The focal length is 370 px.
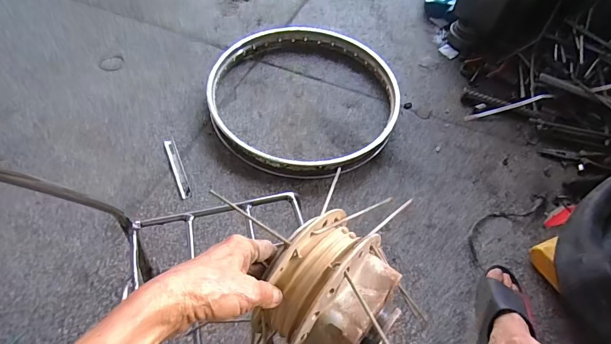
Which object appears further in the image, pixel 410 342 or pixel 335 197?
pixel 335 197

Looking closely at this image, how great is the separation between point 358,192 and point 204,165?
0.347m

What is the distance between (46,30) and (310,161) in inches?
35.01

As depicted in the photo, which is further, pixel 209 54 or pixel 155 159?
pixel 209 54

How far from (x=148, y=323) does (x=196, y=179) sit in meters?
0.599

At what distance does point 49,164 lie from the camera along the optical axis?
2.664 feet

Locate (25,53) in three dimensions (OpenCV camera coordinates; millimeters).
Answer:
(-754, -319, 1023)

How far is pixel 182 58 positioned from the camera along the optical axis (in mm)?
1037

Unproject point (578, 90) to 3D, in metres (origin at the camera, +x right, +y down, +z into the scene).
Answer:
(0.714, -0.214, 0.962)

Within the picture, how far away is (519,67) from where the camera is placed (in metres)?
1.058

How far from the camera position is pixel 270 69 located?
1.042m

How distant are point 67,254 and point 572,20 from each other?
1.435 metres

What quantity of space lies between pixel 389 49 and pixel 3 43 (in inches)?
43.39

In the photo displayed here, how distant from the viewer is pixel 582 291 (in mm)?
653

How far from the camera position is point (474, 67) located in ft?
3.444

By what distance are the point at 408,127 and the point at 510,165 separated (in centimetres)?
26.1

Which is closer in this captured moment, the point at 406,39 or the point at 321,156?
the point at 321,156

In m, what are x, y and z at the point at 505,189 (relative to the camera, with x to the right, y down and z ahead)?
(0.464, 0.040, 0.854)

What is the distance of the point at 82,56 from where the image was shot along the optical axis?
3.352ft

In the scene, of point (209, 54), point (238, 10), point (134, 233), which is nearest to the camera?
point (134, 233)

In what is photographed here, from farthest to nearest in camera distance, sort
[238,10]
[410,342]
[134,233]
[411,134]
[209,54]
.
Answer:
1. [238,10]
2. [209,54]
3. [411,134]
4. [410,342]
5. [134,233]

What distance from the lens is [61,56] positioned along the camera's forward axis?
3.341ft

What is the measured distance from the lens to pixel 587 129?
3.104ft
